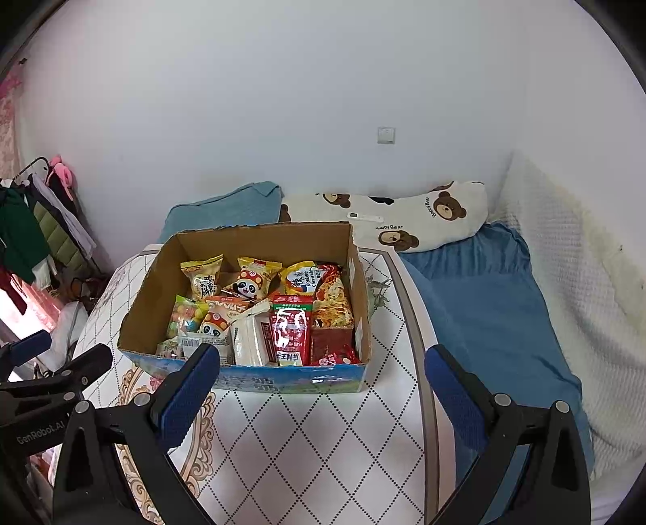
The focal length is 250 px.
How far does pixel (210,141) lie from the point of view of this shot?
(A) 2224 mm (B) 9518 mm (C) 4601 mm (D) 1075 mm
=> D
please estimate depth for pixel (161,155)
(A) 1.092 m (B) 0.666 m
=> A
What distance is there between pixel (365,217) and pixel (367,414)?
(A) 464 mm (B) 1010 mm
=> B
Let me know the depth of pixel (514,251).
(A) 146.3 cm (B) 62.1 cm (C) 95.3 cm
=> C
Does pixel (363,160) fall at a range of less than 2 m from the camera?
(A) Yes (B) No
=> A
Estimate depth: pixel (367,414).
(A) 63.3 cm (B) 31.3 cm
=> B
